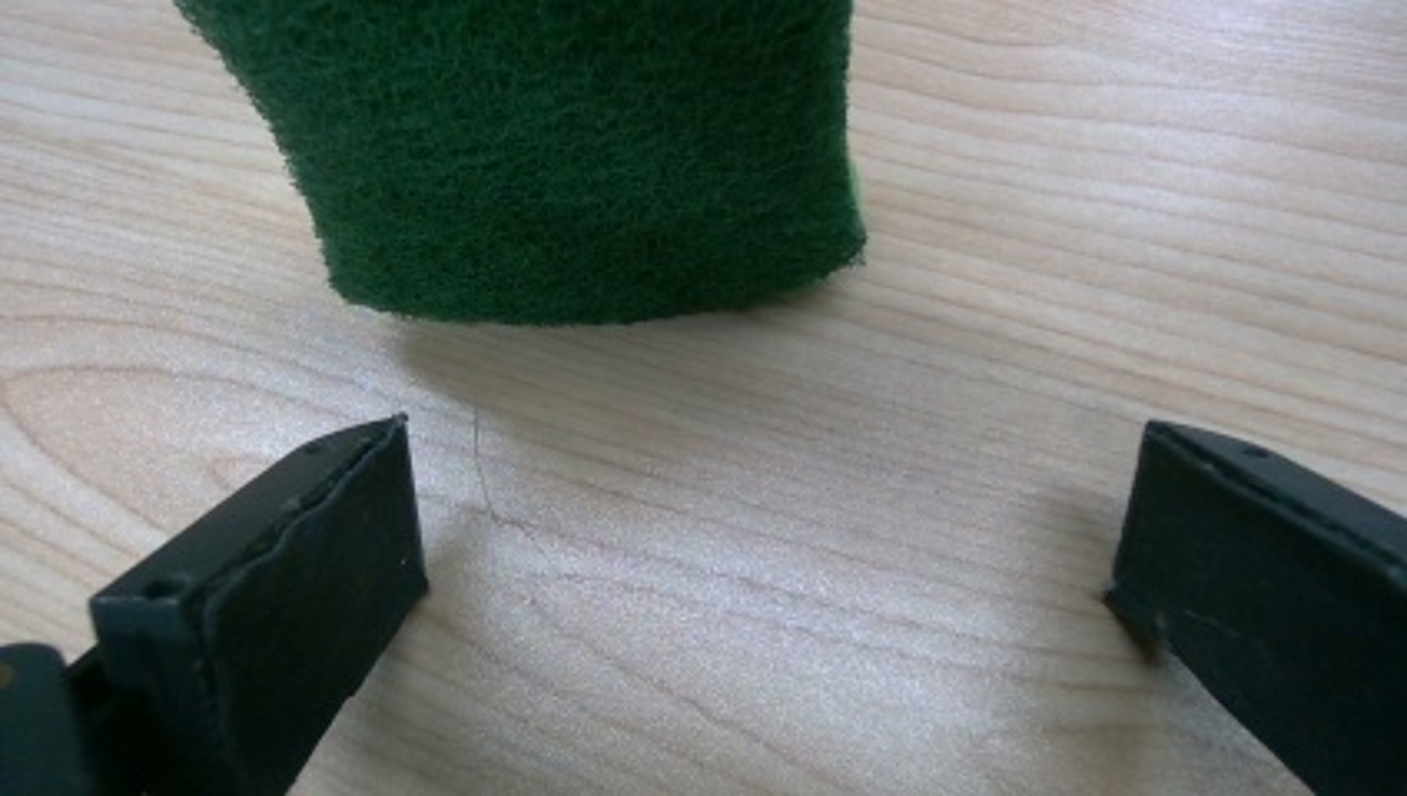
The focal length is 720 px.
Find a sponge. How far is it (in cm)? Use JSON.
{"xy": [569, 164], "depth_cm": 8.1}
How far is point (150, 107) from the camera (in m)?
0.137
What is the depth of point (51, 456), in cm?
10.5
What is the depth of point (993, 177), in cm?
12.6
